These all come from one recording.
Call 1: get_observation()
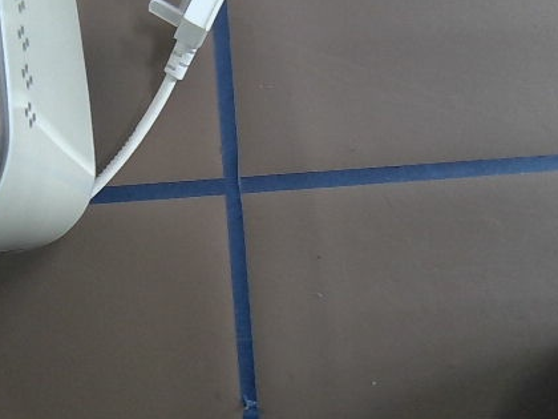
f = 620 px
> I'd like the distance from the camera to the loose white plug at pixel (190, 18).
13.6 inches
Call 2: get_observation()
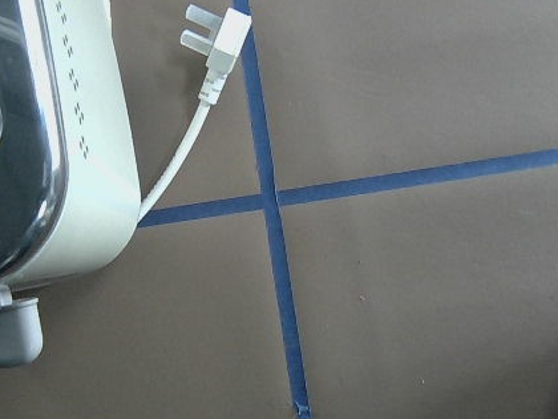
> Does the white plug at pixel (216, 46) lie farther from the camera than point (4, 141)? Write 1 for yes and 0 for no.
1
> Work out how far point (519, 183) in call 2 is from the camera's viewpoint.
15.6 inches
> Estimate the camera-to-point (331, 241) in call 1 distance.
14.5 inches
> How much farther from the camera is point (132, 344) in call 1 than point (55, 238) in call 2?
5.7 inches
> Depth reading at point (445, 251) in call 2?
15.4 inches
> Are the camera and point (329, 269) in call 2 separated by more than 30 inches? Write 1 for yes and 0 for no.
0
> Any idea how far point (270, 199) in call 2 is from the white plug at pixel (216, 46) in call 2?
3.8 inches
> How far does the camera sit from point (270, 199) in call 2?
15.3 inches
